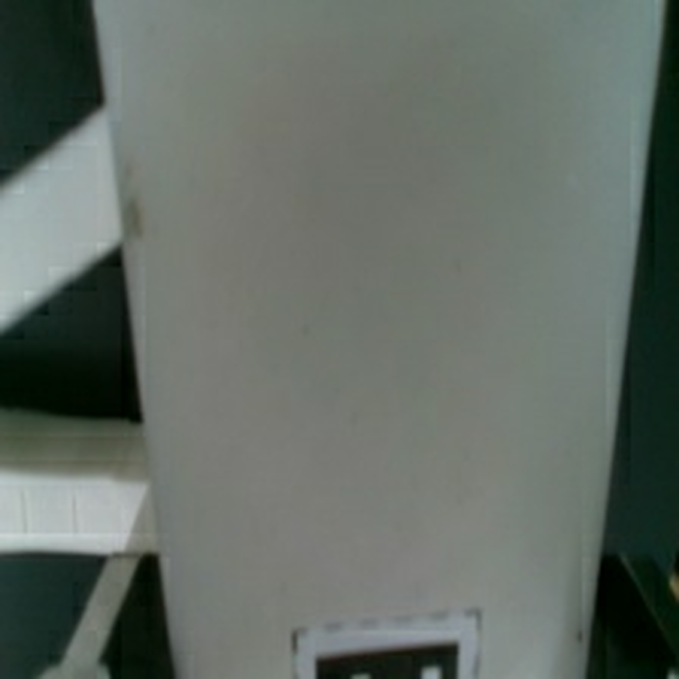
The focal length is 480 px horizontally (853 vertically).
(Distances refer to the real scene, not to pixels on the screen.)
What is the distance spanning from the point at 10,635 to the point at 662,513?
364 millimetres

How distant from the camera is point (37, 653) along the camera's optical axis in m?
0.245

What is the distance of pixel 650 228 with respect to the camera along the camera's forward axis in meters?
0.248

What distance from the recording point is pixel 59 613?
9.54 inches

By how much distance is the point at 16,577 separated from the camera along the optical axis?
23.4 centimetres

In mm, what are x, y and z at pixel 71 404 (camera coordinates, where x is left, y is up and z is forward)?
(125, -18, 220)

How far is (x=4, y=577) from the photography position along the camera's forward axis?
233mm

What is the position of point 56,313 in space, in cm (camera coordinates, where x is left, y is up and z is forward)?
(12.7, 0.5, 21.2)

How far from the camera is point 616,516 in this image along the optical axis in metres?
0.284

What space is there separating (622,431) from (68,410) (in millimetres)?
289

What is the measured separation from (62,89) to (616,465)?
0.300 meters

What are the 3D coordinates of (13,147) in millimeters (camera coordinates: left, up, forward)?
(136, 43, 197)

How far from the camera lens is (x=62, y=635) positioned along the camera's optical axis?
245 millimetres

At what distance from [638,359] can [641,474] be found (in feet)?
0.143

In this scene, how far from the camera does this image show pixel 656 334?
0.262 metres

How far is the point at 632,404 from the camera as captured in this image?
269 mm
